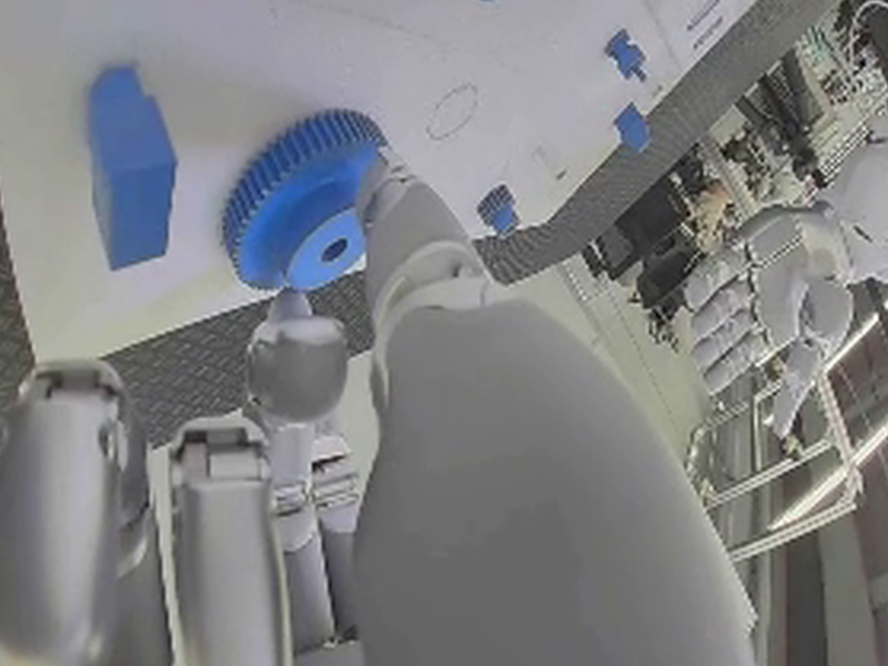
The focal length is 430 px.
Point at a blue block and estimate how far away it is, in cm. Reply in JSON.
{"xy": [135, 160], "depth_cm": 6.0}
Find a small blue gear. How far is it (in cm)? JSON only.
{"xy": [294, 221], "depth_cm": 11.8}
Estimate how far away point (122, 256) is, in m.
0.070
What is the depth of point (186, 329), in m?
0.174
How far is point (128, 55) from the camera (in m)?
0.062
